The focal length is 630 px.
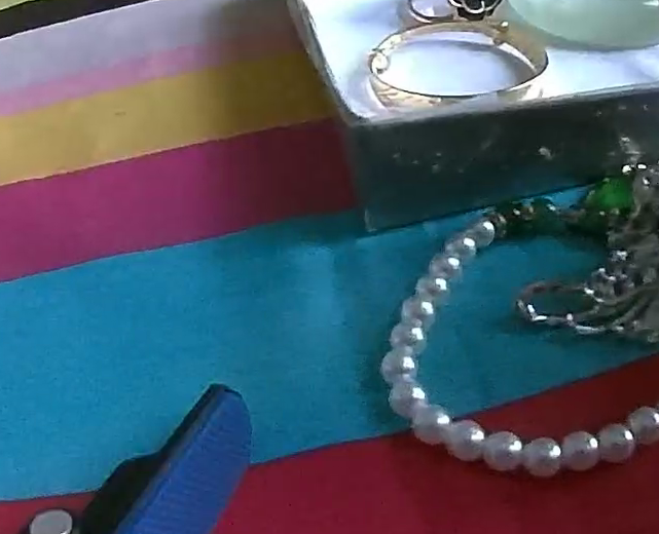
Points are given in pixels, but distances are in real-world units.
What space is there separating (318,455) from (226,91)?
0.140 metres

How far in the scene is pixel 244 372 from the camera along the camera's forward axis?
0.138m

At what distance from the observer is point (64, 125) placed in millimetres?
216

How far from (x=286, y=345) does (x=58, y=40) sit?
21.5 cm

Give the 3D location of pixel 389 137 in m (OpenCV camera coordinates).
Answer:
(0.013, -0.029, 0.140)

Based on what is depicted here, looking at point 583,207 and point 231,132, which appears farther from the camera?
point 231,132

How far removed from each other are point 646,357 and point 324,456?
0.238 ft

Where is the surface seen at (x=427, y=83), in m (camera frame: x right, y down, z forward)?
(0.031, -0.061, 0.203)

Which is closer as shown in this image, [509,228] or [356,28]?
[509,228]

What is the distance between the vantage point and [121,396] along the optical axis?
13.7cm

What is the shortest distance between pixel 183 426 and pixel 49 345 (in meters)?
0.063

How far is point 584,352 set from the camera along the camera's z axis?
5.12 inches

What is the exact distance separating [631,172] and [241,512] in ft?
0.431

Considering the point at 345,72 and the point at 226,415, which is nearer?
the point at 226,415

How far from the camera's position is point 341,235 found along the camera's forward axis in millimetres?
163

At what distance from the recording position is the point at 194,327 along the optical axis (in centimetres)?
14.8

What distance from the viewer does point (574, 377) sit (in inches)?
4.96

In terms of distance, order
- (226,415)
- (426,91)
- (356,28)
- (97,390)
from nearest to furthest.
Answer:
(226,415)
(97,390)
(426,91)
(356,28)

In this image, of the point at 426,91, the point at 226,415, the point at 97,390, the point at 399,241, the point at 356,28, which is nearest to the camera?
the point at 226,415

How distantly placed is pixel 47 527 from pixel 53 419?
5.8 centimetres

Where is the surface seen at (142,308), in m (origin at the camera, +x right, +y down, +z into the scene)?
(-0.047, 0.011, 0.154)

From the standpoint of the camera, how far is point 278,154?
189 millimetres

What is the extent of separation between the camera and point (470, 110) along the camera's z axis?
0.457 ft
